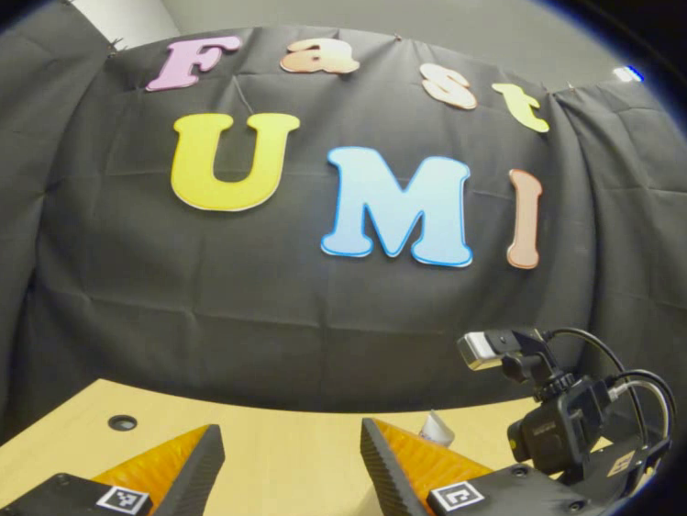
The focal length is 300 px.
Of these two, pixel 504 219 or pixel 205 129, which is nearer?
pixel 205 129

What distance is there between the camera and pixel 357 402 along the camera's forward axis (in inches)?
28.68

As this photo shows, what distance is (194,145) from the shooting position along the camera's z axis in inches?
27.18

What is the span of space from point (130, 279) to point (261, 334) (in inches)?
15.89

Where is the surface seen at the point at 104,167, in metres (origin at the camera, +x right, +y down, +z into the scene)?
(-0.691, -0.347, 0.630)

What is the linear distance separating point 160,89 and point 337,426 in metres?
1.236

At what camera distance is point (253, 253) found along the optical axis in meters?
0.706

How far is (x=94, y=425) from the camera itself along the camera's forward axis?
11.82 inches

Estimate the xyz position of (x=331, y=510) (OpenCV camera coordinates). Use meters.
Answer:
(0.006, 0.389, 0.263)

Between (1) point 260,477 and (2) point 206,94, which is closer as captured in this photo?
(1) point 260,477

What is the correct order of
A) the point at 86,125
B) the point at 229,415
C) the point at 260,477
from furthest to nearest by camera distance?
the point at 86,125
the point at 229,415
the point at 260,477

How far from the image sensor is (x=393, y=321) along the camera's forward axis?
756mm

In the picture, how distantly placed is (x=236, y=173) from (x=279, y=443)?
0.735 m

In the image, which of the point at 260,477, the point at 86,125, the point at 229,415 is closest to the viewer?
the point at 260,477

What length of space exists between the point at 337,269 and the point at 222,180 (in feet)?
1.336

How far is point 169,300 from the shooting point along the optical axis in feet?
2.155

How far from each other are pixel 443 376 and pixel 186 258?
82.0 cm

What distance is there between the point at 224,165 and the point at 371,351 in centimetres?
69.1

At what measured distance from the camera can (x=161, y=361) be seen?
0.639 m

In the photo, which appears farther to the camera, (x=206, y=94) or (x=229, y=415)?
(x=206, y=94)

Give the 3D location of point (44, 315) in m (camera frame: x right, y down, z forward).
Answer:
(-0.949, 0.171, 0.555)

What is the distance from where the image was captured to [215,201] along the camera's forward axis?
702 mm

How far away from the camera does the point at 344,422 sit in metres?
0.573
